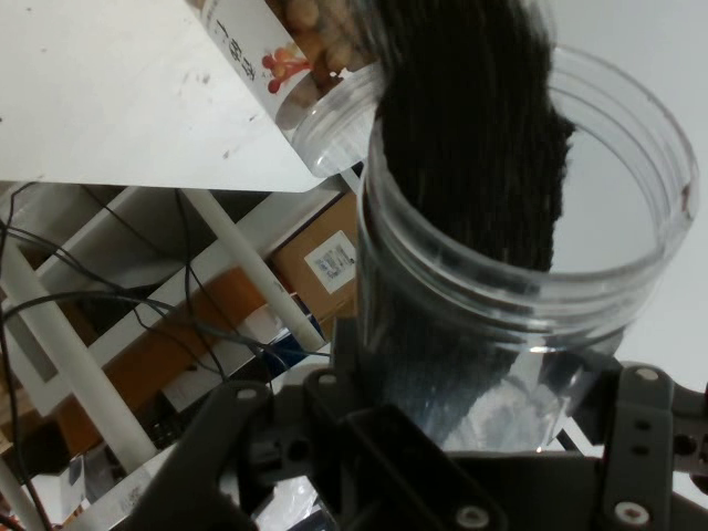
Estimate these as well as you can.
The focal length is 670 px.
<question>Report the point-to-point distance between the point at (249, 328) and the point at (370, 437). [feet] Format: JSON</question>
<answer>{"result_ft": 4.2}</answer>
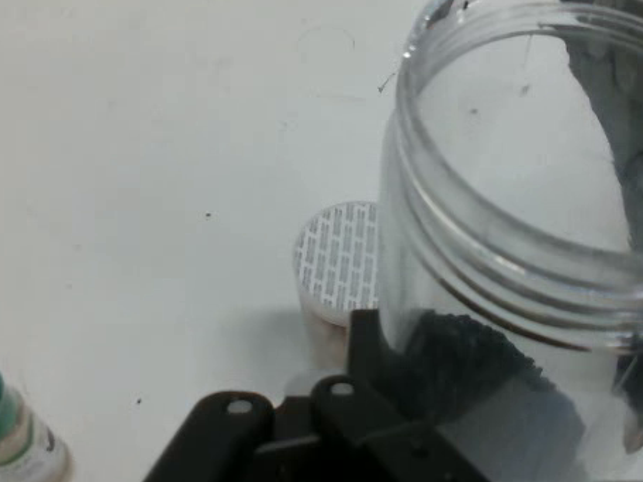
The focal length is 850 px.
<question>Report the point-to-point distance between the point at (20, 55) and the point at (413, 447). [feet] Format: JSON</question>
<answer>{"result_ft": 2.1}</answer>
